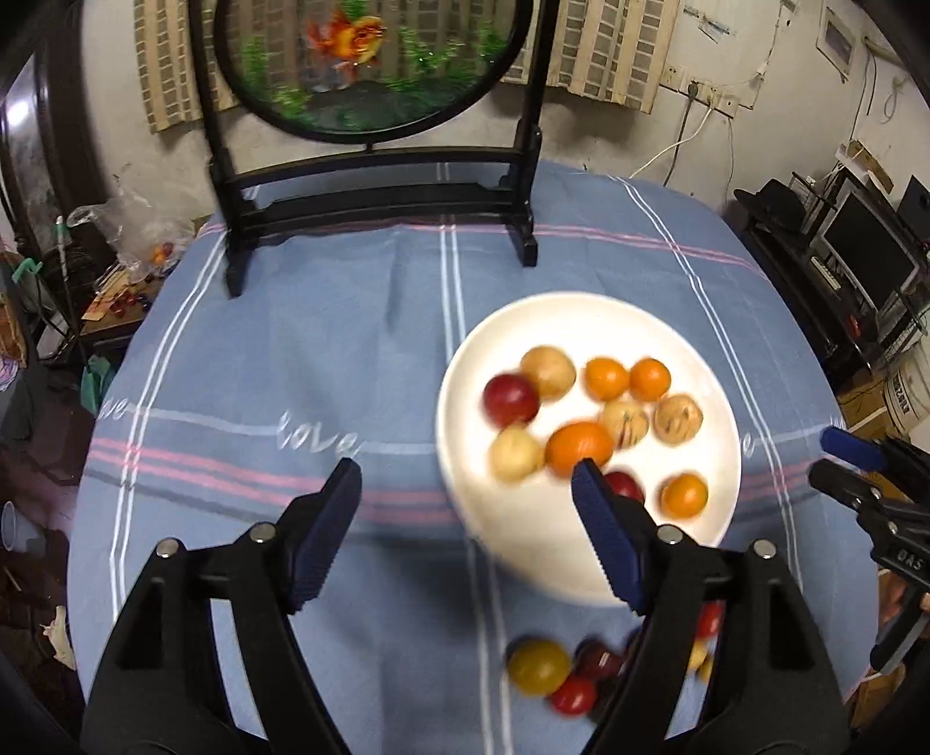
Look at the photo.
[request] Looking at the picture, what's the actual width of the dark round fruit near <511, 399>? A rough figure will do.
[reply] Roughly 4 centimeters.
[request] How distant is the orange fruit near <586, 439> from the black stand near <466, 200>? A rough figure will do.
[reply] Roughly 30 centimeters.
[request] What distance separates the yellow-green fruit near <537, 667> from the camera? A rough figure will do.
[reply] Roughly 15 centimeters.
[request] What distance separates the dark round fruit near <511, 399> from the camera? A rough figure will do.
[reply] Roughly 23 centimeters.
